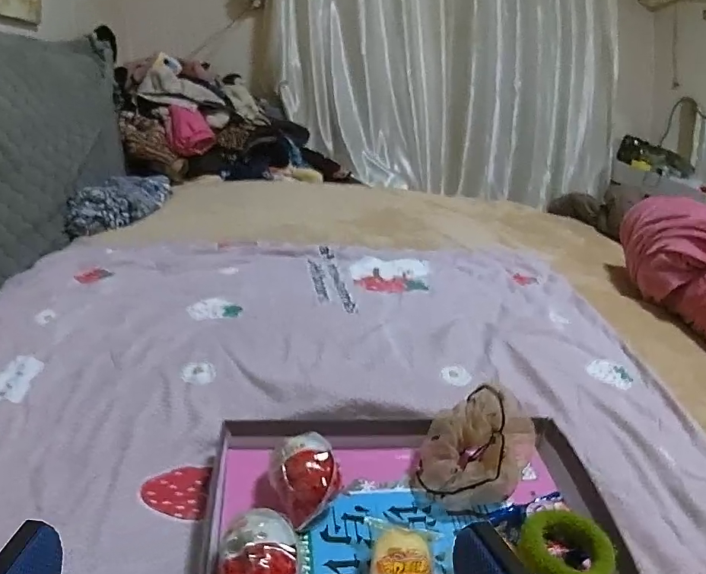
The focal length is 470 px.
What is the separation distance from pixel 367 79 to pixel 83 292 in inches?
83.09

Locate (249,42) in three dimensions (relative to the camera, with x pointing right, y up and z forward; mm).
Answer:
(-487, 1384, 2323)

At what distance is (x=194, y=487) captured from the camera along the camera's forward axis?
12.96 inches

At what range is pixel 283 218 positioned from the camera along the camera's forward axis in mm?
1108

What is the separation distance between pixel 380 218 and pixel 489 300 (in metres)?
0.520

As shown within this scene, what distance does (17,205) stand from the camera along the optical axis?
0.795 meters

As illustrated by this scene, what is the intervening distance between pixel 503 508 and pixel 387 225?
2.794 ft

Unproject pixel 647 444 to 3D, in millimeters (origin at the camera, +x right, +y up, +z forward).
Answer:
(330, -145, 418)

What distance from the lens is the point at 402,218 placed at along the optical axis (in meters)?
1.200

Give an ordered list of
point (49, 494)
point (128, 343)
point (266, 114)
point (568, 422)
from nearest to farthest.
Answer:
point (49, 494) → point (568, 422) → point (128, 343) → point (266, 114)

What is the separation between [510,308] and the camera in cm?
69.1

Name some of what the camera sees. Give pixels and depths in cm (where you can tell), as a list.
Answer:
- beige scrunchie (478,454): 35.3 cm
- shallow tray (596,508)
- pink strawberry blanket (87,400): 39.5 cm

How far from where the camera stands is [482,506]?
0.339 m

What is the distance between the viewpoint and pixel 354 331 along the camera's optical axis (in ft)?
1.865

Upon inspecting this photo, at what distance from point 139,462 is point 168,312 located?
0.268 m

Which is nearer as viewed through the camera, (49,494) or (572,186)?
(49,494)

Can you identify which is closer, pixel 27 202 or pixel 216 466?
pixel 216 466

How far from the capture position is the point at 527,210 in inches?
61.88
